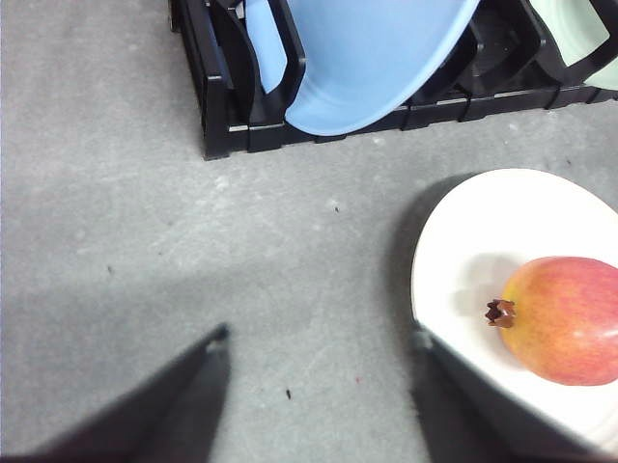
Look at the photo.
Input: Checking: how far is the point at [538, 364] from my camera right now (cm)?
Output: 25.1 cm
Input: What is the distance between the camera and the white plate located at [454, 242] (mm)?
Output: 313 mm
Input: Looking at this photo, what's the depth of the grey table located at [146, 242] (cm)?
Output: 26.7 cm
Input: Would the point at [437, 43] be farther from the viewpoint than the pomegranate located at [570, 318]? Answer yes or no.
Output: no
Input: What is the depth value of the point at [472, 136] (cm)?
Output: 36.5 cm
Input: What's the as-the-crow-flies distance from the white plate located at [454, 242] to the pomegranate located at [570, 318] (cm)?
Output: 9.4 cm
